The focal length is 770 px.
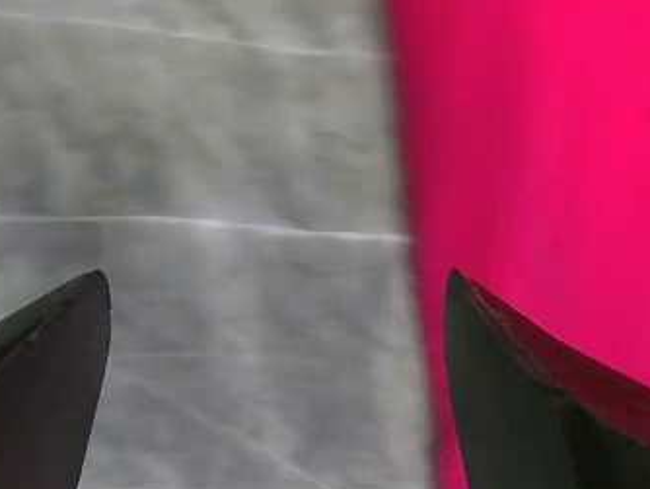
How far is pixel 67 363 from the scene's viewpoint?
0.405 feet

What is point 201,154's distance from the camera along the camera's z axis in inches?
6.06

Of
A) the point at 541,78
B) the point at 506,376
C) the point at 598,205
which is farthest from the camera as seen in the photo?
the point at 598,205

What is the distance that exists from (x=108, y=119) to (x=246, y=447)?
0.308ft

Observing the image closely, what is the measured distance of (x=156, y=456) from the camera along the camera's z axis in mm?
189

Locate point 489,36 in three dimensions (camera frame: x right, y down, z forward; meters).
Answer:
(0.034, -0.043, 0.156)

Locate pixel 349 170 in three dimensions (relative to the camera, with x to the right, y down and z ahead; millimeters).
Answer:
(5, -16, 167)

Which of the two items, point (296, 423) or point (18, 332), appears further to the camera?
point (296, 423)

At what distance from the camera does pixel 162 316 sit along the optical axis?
17.0cm

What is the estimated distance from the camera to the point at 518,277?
0.193 m

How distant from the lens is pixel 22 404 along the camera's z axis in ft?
0.342

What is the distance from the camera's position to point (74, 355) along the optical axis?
12.7cm

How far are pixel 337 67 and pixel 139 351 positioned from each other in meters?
0.077

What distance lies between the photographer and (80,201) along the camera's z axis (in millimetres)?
150

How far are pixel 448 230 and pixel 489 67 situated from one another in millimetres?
39

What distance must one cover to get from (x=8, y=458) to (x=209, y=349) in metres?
0.080

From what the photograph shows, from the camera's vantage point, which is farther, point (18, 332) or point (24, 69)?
point (24, 69)

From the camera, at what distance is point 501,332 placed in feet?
0.368

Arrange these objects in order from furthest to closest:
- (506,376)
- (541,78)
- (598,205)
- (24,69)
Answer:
(598,205)
(541,78)
(24,69)
(506,376)

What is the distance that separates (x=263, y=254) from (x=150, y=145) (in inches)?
1.44

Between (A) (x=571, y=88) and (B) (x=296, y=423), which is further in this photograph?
(B) (x=296, y=423)

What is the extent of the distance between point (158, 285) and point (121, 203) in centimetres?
2.2

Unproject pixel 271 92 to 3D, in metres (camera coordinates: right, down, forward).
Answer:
(-0.011, -0.031, 0.152)
